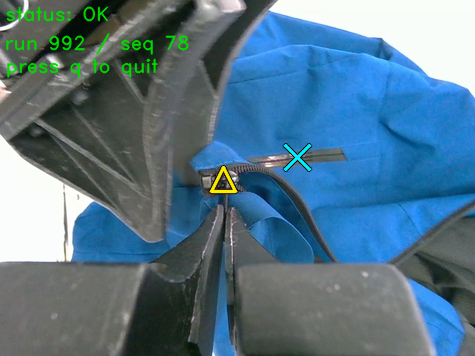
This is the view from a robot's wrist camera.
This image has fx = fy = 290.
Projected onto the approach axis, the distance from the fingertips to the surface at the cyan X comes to 5.8 inches.
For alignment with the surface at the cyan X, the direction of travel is right.
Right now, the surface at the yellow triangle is 0.7 inches from the gripper tips.
